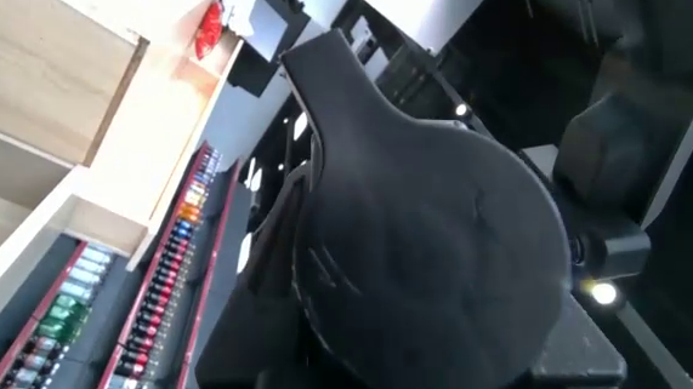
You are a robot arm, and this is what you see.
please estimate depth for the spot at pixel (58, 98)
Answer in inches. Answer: 29.1 inches
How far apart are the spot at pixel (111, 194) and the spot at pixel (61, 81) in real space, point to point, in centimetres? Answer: 40.3 centimetres
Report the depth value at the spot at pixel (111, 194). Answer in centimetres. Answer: 105.0 centimetres
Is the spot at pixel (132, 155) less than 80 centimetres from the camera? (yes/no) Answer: no
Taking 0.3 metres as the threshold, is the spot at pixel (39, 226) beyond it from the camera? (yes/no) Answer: yes
